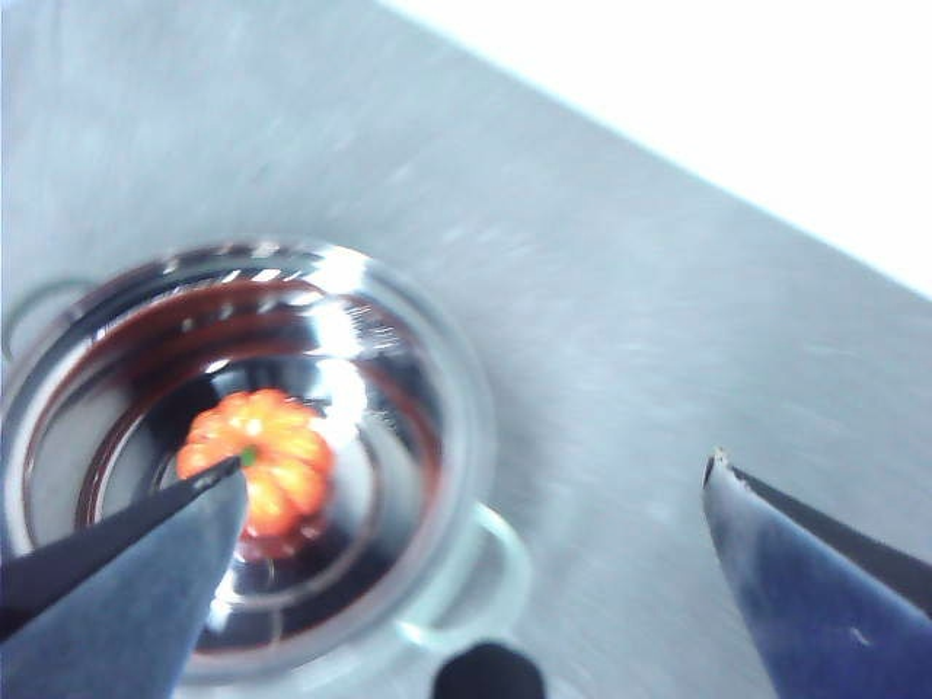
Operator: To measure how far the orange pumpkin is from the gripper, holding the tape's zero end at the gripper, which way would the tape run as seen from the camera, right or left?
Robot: left
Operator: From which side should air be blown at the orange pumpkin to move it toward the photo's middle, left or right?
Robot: left
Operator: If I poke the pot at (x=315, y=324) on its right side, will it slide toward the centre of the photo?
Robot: no
